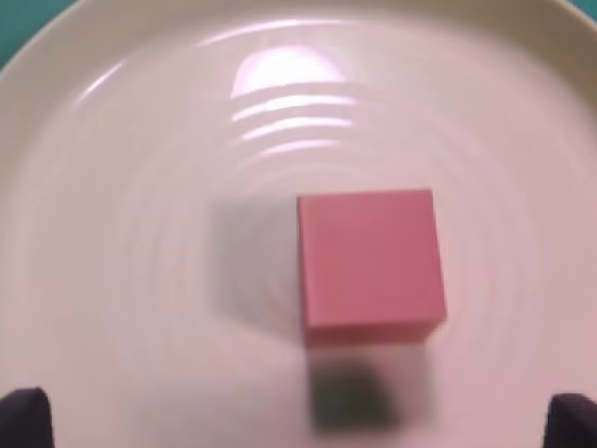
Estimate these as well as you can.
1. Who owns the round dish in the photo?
The photo can't tell us who owns the dish.
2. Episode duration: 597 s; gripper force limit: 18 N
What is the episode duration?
The episode duration is 597 s.
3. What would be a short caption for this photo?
Block resting on a plate
4. Between pixel x=318, y=353 and pixel x=461, y=3, which is at greater depth?
pixel x=461, y=3
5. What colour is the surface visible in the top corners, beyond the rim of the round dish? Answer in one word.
Teal
